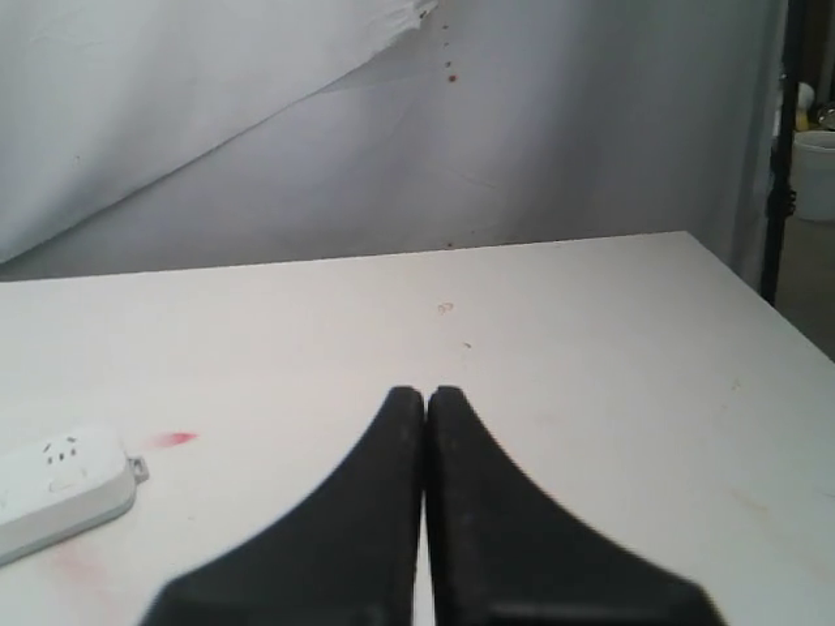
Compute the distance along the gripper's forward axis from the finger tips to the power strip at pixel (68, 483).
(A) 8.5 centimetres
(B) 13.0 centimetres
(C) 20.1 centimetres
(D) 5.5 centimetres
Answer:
C
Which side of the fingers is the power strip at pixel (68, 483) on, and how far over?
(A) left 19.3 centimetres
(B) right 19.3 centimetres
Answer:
A
